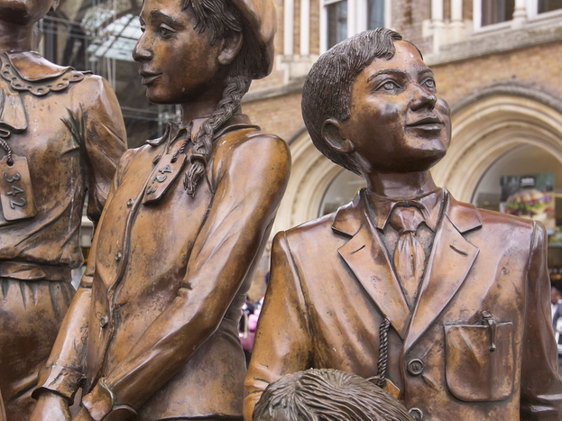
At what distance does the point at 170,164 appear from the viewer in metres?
1.89

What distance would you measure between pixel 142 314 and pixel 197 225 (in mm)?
225

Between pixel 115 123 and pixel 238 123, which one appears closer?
pixel 238 123

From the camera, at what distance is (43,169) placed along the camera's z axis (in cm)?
224

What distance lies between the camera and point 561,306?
1184cm

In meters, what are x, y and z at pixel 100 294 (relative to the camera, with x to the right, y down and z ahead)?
(-0.41, 0.19, 1.86)

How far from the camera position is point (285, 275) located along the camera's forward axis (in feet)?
5.52

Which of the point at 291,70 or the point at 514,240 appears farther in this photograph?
the point at 291,70

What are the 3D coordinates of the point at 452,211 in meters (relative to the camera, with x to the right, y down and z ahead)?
(0.34, 0.00, 1.72)

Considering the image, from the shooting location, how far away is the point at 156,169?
189 cm

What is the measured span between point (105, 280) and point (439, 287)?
28.8 inches

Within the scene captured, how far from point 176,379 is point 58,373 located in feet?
0.89

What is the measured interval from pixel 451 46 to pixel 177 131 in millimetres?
11749

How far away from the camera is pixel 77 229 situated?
2.35 metres

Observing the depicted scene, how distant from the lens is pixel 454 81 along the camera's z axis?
13.0 m

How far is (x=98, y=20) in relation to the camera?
17.7 meters

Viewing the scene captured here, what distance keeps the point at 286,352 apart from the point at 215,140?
53cm

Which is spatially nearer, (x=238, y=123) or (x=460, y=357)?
(x=460, y=357)

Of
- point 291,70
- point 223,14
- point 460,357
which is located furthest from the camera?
point 291,70

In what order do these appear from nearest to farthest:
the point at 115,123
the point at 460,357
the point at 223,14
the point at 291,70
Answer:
1. the point at 460,357
2. the point at 223,14
3. the point at 115,123
4. the point at 291,70

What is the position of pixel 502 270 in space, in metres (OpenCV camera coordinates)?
(0.42, 0.12, 1.65)

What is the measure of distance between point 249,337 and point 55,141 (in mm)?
6107

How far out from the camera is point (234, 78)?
1.97m
